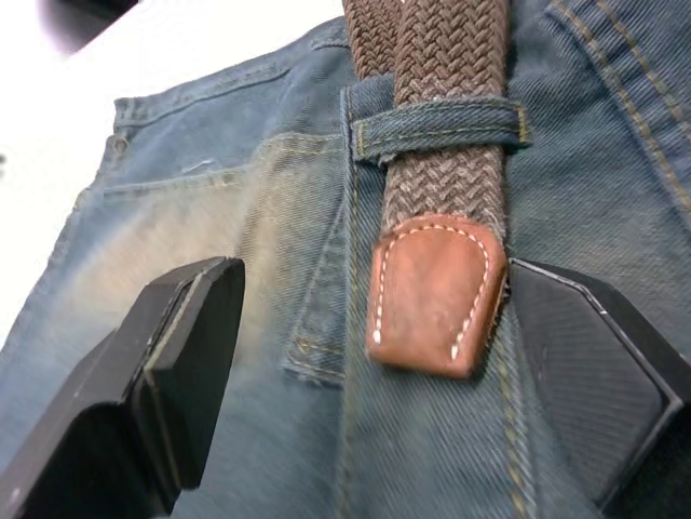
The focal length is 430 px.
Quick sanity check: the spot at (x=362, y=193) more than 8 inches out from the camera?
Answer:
No
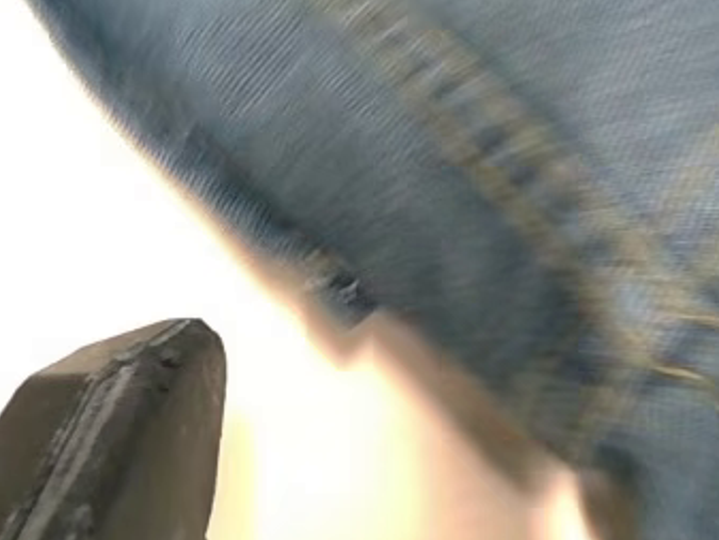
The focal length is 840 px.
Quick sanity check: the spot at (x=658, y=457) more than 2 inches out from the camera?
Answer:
Yes
